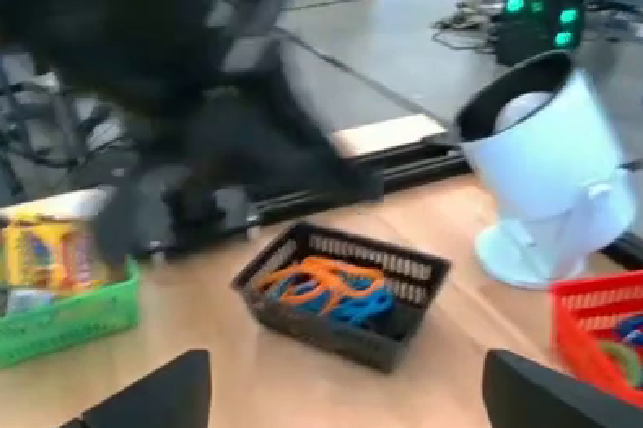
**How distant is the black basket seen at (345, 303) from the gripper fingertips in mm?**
319

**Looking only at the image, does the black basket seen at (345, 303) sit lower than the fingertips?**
no

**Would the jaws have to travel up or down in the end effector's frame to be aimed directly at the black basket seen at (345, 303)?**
down

